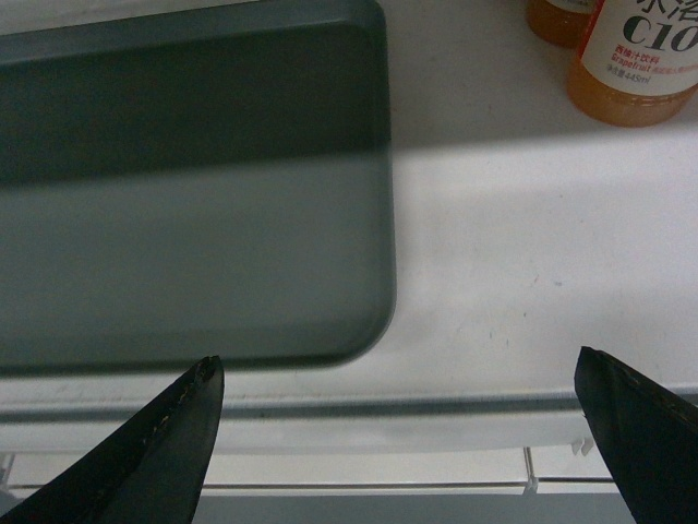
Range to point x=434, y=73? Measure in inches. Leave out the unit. 10.4
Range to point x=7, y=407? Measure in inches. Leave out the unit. 8.0
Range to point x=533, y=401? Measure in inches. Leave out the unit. 6.8
